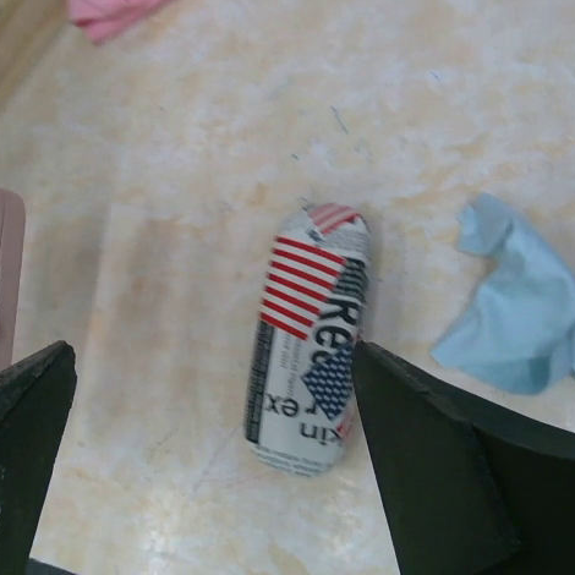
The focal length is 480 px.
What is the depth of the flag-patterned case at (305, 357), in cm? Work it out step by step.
Actual span ~ 15.5 cm
Edge pixels: (289, 470), (327, 204)
Span in pixels = sqrt((327 - 289)**2 + (470 - 204)**2) = 269 px
Distance = focal length * actual span / span in pixels = 480 * 15.5 / 269 = 27.7 cm
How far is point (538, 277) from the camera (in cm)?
23.7
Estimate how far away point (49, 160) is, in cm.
44.2
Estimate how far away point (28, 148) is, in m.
0.46
